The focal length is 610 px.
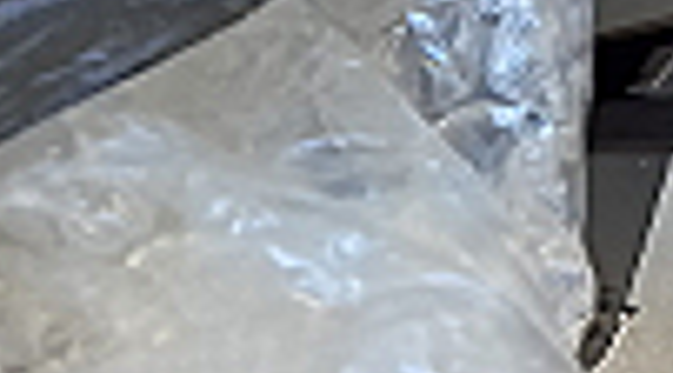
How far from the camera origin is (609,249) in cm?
52.5

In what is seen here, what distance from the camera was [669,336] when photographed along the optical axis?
0.98 m

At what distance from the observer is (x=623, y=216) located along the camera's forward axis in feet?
1.73

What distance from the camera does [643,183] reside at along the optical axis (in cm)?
53.7
